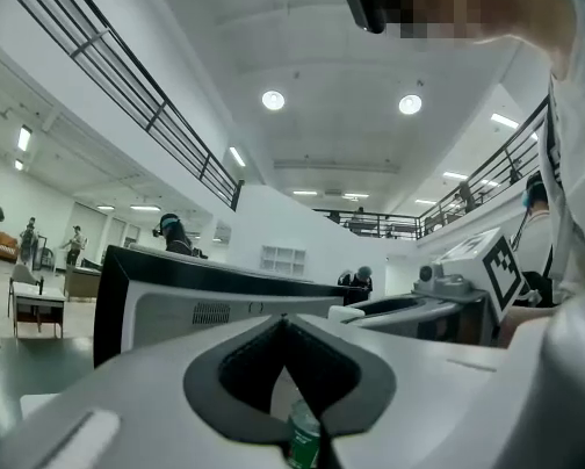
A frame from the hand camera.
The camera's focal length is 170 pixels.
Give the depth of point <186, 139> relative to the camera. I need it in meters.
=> It's 2.866 meters away.
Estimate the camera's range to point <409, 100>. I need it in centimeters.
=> Maybe 296.9 centimeters.
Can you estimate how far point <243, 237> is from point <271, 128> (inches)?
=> They're about 149.1 inches apart.
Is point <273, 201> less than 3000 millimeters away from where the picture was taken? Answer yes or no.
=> no
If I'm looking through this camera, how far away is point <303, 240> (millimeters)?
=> That's 4419 millimeters.
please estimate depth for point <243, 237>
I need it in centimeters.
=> 454.3 centimeters.
